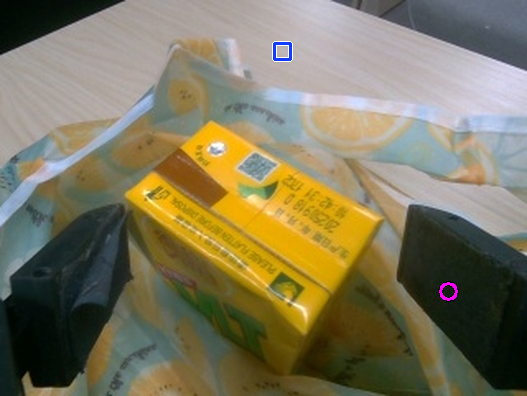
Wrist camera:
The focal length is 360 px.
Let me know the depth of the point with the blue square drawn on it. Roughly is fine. 331 millimeters
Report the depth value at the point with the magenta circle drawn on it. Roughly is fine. 85 millimeters
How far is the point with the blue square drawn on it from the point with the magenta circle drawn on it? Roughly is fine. 293 millimeters
